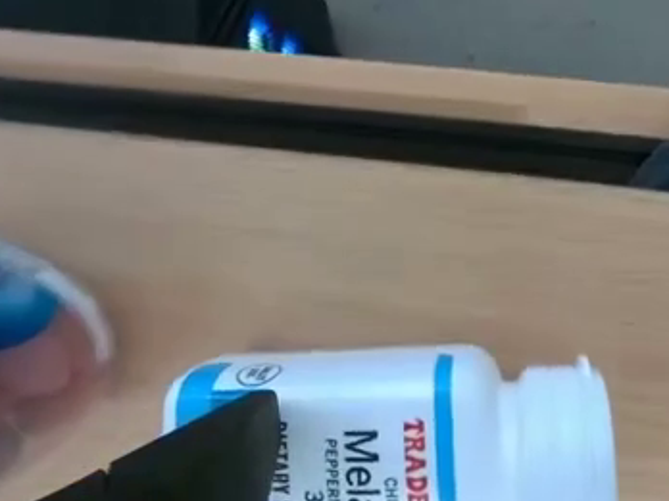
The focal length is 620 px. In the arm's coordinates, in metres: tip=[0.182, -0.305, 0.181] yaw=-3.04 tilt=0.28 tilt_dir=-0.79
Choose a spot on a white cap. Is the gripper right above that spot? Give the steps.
White cap: at (560, 400)
Spot straight below the gripper: (492, 402)
Gap right in the picture ≈ 0.012 m
Gap up in the picture ≈ 0.000 m
Picture right, in the arm's axes = (cos(yaw), sin(yaw)) = (cos(-3.04), sin(-3.04)) = (-0.995, -0.101)
Picture up, in the arm's axes = (-sin(yaw), cos(yaw)) = (0.101, -0.995)
Move = gap right · picture right + gap up · picture up = 0.012 · (-0.995, -0.101) + 0.000 · (0.101, -0.995) = (-0.012, -0.001) m
Goal = tip + move = (0.182, -0.305) + (-0.012, -0.001) = (0.170, -0.306) m
Length of the move = √((-0.012)² + (-0.001)²) = 0.012 m
Lined up (within 0.02 m)? 0.012 < 0.02, so yes
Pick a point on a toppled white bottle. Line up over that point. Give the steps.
Toppled white bottle: at (445, 482)
Spot straight below the gripper: (492, 402)
Gap right in the picture ≈ -0.007 m
Gap up in the picture ≈ -0.014 m
Picture right, in the arm's axes = (cos(yaw), sin(yaw)) = (cos(-3.04), sin(-3.04)) = (-0.995, -0.101)
Picture up, in the arm's axes = (-sin(yaw), cos(yaw)) = (0.101, -0.995)
Move = gap right · picture right + gap up · picture up = -0.007 · (-0.995, -0.101) + (-0.014) · (0.101, -0.995) = (0.006, 0.015) m
Goal = tip + move = (0.182, -0.305) + (0.006, 0.015) = (0.188, -0.290) m
Length of the move = √(0.006² + 0.015²) = 0.016 m
Lined up before the move (within 0.02 m)? 0.016 < 0.02, so yes
